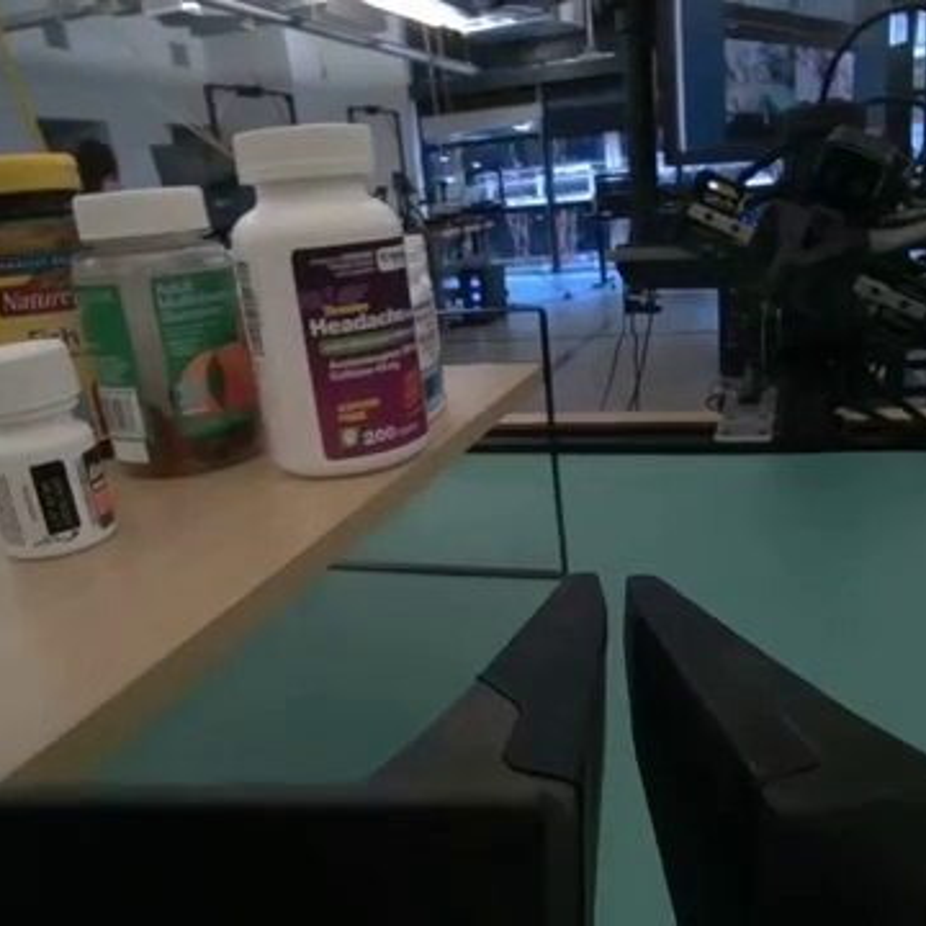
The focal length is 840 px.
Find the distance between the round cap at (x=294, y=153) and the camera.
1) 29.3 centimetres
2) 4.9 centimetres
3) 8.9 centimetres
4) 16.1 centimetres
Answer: 1
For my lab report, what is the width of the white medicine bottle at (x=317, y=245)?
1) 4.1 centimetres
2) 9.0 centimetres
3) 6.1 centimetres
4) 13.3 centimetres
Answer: 3
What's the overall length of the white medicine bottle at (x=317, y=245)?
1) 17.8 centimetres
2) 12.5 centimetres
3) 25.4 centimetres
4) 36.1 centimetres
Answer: 2
